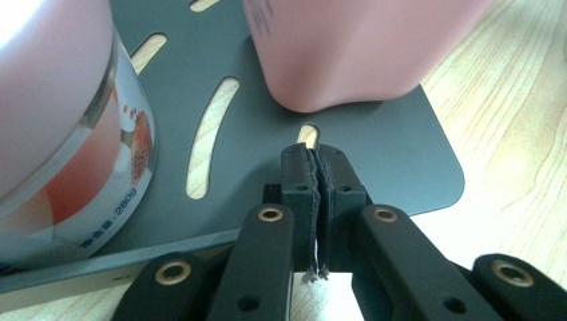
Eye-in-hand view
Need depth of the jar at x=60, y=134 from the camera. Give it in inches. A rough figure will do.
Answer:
2
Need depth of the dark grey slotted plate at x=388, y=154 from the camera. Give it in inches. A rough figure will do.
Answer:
5
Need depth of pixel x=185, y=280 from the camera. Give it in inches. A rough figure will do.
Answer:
2
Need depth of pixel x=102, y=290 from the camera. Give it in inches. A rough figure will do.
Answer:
4
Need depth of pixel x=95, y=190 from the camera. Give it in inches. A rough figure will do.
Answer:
3
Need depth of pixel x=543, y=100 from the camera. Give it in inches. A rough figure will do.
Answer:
6
